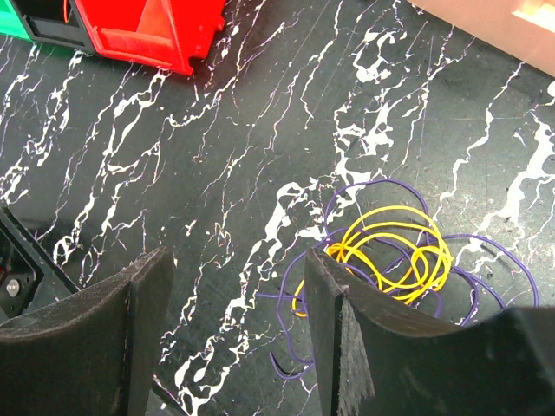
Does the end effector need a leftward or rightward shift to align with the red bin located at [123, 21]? It's left for the red bin located at [123, 21].
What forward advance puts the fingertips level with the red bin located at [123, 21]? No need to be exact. 31 centimeters forward.
